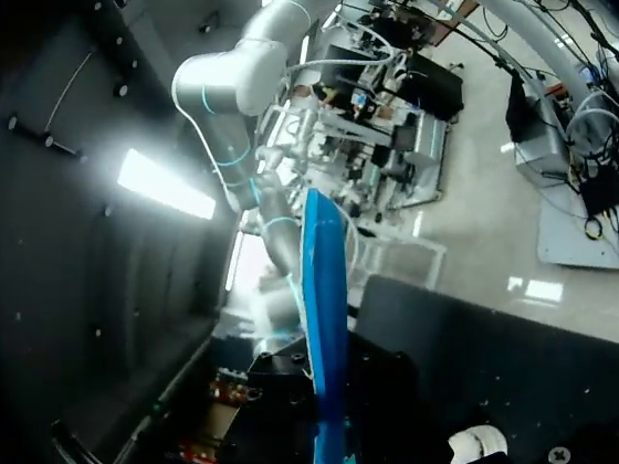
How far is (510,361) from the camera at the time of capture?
15.7 centimetres

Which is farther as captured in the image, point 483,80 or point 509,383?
point 483,80

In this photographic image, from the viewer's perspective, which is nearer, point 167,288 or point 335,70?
point 335,70

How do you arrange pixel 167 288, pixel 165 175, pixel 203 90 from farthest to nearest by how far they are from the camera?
pixel 167 288 → pixel 165 175 → pixel 203 90

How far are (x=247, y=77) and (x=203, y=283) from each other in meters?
5.758

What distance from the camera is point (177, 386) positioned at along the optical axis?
3154mm

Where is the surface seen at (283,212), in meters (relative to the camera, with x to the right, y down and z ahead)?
(-0.058, -0.044, 0.523)

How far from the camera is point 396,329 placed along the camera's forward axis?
0.453 meters

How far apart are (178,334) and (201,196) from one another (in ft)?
9.893

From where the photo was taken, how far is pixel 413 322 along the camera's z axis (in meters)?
0.397

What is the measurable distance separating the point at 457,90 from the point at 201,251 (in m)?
5.247

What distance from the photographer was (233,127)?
1.363 feet

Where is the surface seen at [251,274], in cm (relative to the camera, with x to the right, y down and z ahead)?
(-143.1, 102.0, 554.4)

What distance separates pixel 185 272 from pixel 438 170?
4.570 metres

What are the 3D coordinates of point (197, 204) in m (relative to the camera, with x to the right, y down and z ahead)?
(-1.565, -0.396, 2.982)

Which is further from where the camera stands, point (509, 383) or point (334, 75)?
point (334, 75)

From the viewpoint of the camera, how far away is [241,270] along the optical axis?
552.2cm

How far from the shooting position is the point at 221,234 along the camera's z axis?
5476 millimetres

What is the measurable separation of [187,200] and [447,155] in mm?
2856

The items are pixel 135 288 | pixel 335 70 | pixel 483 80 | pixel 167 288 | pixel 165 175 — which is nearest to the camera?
pixel 483 80

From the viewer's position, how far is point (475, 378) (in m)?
0.197

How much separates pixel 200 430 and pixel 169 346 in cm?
171.1

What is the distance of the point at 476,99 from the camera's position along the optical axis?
1.267m
